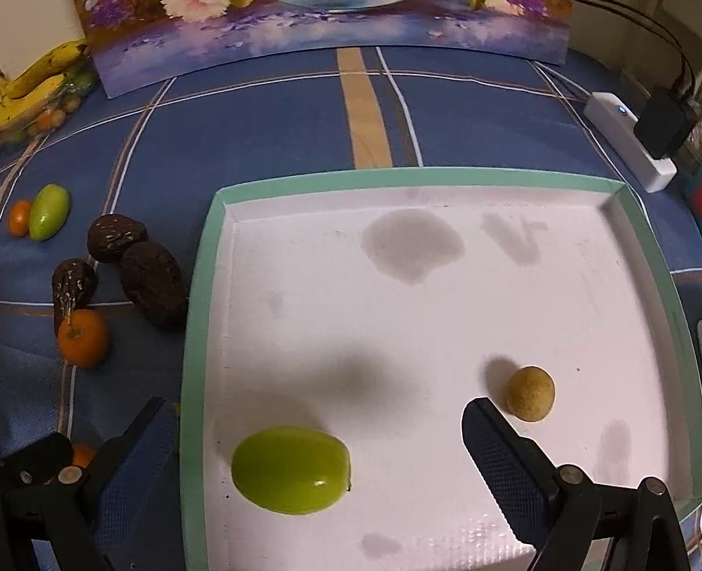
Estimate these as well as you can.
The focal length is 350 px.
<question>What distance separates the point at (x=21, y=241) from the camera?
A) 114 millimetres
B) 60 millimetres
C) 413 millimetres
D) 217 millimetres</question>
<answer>D</answer>
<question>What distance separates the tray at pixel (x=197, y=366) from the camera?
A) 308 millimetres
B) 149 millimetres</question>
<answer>B</answer>
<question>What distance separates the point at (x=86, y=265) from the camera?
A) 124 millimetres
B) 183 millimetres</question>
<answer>B</answer>
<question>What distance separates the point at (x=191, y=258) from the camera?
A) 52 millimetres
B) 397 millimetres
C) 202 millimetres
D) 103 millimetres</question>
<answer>C</answer>
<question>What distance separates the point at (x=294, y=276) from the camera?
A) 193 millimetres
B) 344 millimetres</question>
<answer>A</answer>
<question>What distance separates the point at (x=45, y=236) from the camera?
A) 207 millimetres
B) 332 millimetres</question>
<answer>A</answer>
